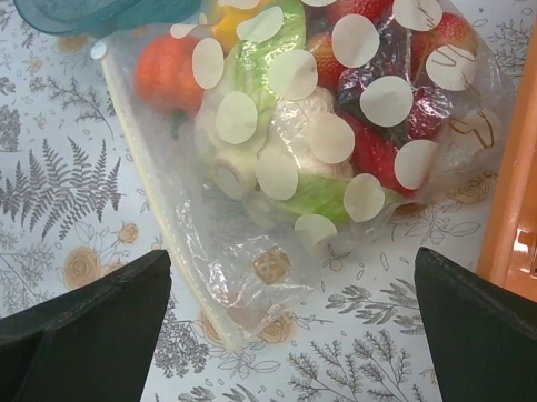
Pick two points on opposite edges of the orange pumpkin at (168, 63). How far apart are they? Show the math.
Real size ≈ 5.3 cm
Edges: (168, 36), (168, 113)
Size in pixels = 113 − 36 = 77 px
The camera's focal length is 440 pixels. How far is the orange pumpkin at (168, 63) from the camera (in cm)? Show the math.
Distance = focal length × real size / size in pixels = 440 × 5.3 / 77 = 30.3 cm
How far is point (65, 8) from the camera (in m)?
0.449
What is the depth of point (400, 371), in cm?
29.3
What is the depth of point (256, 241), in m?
0.275
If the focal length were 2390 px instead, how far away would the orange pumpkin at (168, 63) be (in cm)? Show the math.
Distance = focal length × real size / size in pixels = 2390 × 5.3 / 77 = 164.5 cm
